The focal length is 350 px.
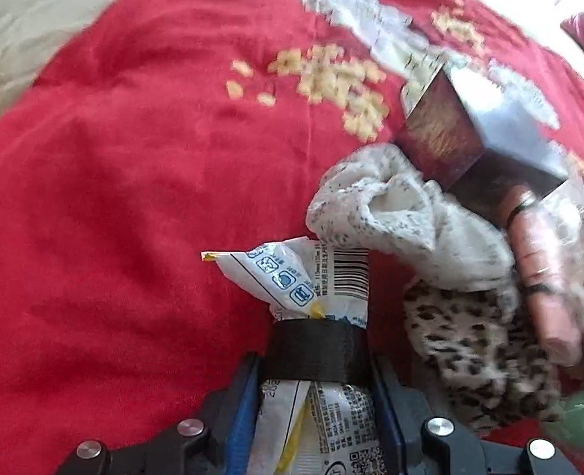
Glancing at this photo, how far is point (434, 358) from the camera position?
4.23 inches

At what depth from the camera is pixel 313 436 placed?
0.09 meters

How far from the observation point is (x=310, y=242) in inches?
4.67

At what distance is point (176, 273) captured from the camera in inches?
5.43

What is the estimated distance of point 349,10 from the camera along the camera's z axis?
0.31 meters

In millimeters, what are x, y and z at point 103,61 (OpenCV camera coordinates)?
(-135, -128, 198)

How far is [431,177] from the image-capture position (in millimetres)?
188

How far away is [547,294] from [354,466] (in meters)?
0.10

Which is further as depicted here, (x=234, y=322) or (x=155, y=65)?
(x=155, y=65)

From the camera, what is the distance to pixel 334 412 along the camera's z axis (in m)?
0.09

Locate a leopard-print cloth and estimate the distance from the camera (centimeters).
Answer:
[479,357], 10.8 centimeters

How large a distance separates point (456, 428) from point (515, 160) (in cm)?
14.3

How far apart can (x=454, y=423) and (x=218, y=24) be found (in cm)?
28.7

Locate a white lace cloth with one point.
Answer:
(411, 221)

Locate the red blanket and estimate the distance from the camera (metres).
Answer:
(95, 216), 0.141 metres

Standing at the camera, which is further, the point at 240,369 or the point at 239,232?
the point at 239,232

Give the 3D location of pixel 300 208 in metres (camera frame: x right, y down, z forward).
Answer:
(0.004, -0.014, 0.168)

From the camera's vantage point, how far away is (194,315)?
132mm

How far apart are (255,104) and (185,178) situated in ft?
0.23

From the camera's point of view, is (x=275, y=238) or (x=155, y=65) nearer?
(x=275, y=238)
